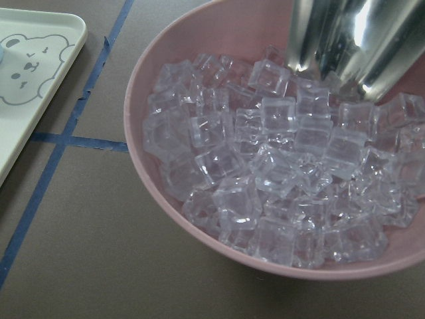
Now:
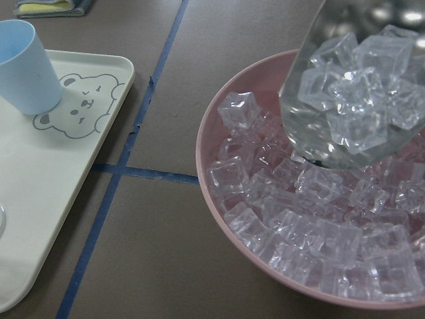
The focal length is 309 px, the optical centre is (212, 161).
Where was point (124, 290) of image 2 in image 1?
[61, 275]
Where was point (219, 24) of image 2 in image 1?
out of view
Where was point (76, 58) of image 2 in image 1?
[22, 16]
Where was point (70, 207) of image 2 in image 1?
[3, 182]
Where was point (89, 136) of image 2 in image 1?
[30, 102]
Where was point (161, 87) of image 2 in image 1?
[117, 49]
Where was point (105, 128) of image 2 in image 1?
[47, 93]
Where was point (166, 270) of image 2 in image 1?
[111, 252]
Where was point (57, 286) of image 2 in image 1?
out of view
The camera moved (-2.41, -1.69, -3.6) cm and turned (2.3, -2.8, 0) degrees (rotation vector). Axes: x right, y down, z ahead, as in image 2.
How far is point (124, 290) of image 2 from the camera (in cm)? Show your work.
In image 1: (61, 275)
Lens distortion: small
Without the rotation = (61, 275) rotated by (-2.3, 2.8, 0) degrees = (77, 287)
Shift in x = 77 - 124 = -47 px
Pixels from centre = 77 - 212 = -135 px
Depth = (focal length × move right - pixels from centre × move ahead) / shift = (309 × (-2.41) - (-135) × (-3.6)) / (-47) = (-744.69 - 486) / (-47) = -1230.69 / (-47) = 26.2 cm
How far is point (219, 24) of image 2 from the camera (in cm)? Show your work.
In image 1: out of view, so can't triangulate
Depth by eye ≈ 44.2 cm
